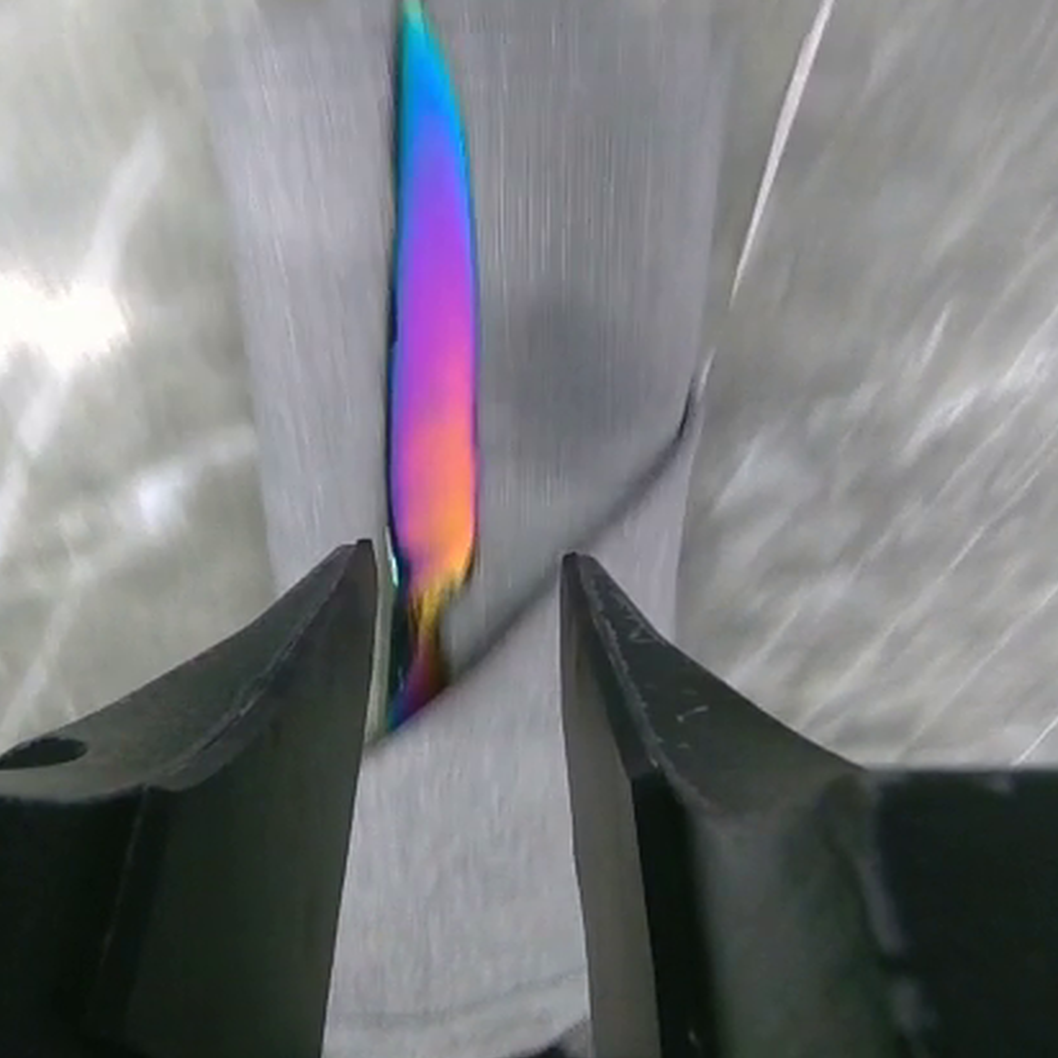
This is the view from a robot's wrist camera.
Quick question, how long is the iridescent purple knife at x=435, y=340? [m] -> roughly 0.14 m
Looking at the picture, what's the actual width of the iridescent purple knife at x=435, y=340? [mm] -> roughly 18 mm
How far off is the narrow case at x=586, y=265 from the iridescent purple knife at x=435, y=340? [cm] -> roughly 3 cm
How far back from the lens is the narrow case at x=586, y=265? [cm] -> roughly 20 cm
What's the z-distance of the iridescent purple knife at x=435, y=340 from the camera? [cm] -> roughly 20 cm
